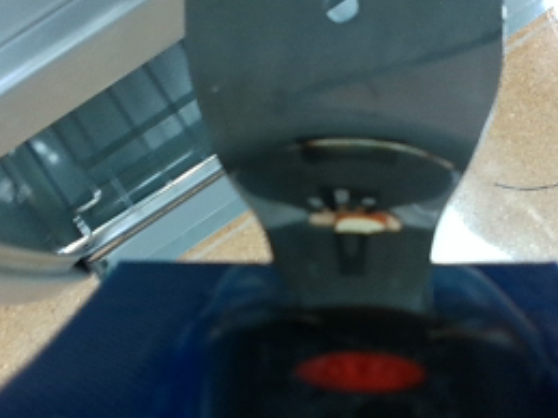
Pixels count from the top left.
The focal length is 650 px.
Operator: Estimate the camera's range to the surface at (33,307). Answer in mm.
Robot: 404 millimetres.
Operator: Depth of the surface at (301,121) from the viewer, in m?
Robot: 0.102 metres.
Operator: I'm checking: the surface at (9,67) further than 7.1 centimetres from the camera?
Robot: Yes.
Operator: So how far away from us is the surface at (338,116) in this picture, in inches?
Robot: 4.0 inches.
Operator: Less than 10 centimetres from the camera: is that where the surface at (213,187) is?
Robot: No.
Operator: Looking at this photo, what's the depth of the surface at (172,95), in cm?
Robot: 27.7 centimetres.
